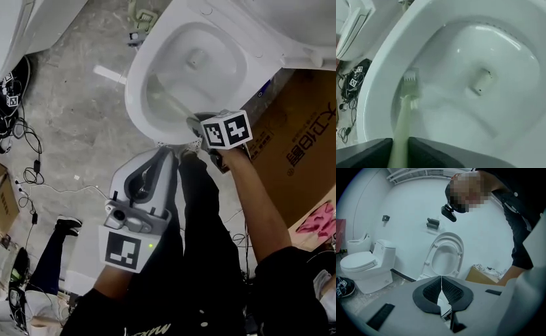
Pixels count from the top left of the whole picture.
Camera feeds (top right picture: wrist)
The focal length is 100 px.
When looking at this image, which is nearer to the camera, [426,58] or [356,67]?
[426,58]

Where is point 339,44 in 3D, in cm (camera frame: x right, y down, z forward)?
(-73.5, -32.4, 50.8)

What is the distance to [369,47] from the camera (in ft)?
2.205

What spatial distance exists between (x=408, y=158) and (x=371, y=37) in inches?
32.27

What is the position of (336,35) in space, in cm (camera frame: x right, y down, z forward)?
(-209.6, -110.6, 132.8)

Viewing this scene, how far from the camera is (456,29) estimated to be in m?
0.293

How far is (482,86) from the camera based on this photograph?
405 mm

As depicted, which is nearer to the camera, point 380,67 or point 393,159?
point 393,159

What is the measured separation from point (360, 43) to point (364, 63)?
449 mm

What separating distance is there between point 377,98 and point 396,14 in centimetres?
71.5

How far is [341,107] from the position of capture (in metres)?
1.030

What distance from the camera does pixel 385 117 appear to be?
218 millimetres

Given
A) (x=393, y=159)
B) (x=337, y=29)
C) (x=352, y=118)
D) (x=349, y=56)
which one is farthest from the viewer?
(x=337, y=29)

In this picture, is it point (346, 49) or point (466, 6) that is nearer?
point (466, 6)

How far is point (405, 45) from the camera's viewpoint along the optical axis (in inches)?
8.94

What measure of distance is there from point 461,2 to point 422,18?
0.321 feet

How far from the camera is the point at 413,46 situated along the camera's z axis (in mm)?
242

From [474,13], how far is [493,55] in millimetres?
124

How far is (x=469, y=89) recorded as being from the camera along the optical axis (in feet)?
1.269

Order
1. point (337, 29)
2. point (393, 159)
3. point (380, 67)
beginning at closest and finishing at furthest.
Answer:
point (393, 159)
point (380, 67)
point (337, 29)

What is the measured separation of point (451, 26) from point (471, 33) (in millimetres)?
62

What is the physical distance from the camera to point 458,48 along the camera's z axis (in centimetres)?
32.6

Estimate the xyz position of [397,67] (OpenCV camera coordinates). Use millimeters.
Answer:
(-103, -42, 237)
